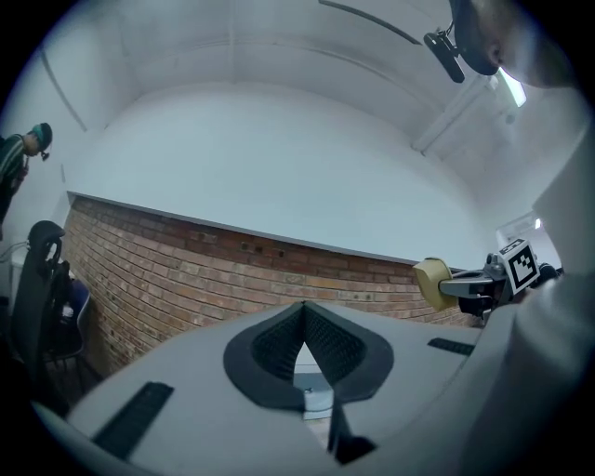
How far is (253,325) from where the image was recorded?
0.233 ft

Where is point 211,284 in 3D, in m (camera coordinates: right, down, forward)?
(-0.439, 0.242, 0.615)

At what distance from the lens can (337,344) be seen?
0.069 metres

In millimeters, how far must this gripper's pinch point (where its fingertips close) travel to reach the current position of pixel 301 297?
626

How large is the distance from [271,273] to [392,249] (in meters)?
0.685

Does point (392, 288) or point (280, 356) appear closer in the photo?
point (280, 356)

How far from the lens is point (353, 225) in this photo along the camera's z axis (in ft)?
2.315

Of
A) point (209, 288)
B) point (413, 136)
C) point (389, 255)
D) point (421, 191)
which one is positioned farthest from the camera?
point (413, 136)

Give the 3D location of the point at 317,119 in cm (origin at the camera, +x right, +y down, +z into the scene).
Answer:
(15.1, -97.9, 97.9)

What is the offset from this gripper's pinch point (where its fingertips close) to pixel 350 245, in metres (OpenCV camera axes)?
(0.240, -0.003, 0.555)

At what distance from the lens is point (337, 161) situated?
2.762 ft

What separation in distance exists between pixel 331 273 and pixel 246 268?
0.450 metres

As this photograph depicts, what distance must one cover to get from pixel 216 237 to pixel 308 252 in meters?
0.506

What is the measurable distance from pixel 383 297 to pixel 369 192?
2.166 feet

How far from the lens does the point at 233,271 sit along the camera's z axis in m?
0.656

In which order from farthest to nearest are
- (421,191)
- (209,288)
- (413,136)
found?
1. (413,136)
2. (421,191)
3. (209,288)

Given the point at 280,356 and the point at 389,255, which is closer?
the point at 280,356

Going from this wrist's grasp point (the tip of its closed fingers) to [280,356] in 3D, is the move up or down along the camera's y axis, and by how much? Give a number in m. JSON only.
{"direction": "down", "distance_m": 0.024}

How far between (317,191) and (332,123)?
80.5 cm

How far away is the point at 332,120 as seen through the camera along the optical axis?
3.356ft

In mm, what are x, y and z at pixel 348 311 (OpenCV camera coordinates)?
(34, 54, 89)

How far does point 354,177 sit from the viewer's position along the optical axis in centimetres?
82.5

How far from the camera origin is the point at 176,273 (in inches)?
23.09

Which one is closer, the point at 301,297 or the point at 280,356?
the point at 280,356

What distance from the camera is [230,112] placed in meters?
0.836

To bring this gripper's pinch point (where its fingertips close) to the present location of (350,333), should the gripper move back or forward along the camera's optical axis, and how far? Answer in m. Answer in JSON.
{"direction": "back", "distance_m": 0.048}

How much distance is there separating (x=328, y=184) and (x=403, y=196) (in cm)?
62.7
